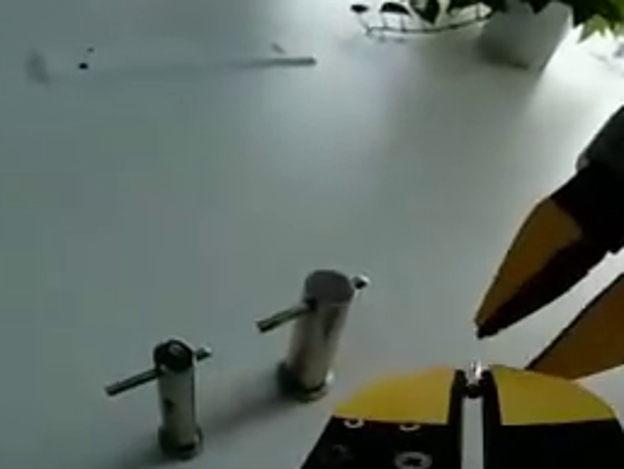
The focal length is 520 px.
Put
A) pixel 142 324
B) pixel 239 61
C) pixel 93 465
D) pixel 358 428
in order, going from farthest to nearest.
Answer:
pixel 239 61, pixel 142 324, pixel 93 465, pixel 358 428

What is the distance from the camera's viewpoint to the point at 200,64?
0.47 metres

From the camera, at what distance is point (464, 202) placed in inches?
15.65

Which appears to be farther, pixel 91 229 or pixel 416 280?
pixel 416 280

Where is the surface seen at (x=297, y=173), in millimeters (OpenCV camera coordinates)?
(-11, -43, 373)

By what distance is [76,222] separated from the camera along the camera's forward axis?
27.8 cm

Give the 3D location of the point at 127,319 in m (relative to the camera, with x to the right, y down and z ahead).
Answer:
(-0.093, 0.044, 0.242)

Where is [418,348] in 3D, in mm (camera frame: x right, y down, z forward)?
(55, 63, 271)

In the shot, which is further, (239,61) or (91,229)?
(239,61)

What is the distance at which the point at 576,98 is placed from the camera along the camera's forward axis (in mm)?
725

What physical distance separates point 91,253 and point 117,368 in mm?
72

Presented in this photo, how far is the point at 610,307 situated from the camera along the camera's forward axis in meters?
0.13

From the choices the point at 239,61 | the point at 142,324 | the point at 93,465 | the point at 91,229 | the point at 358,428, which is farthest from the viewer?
the point at 239,61

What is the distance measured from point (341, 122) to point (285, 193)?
0.428ft

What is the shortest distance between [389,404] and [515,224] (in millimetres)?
330

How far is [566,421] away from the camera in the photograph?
0.269ft

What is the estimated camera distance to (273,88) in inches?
18.33

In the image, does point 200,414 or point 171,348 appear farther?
point 200,414

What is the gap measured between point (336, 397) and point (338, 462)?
162 millimetres

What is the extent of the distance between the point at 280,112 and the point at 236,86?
0.05 meters

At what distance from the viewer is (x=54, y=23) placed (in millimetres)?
455

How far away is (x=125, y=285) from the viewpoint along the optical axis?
257 mm

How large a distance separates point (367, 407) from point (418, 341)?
186mm
